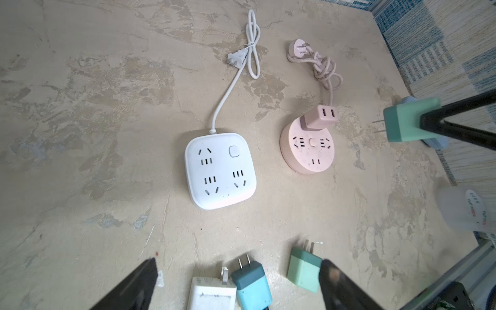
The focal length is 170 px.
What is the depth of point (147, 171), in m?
0.246
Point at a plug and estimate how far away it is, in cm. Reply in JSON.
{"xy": [248, 277], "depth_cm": 22.5}
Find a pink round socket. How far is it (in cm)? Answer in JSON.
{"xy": [309, 156], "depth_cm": 30.6}
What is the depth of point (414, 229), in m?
0.379
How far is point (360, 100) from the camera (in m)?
0.444
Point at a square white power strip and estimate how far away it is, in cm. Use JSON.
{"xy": [221, 178], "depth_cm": 24.5}
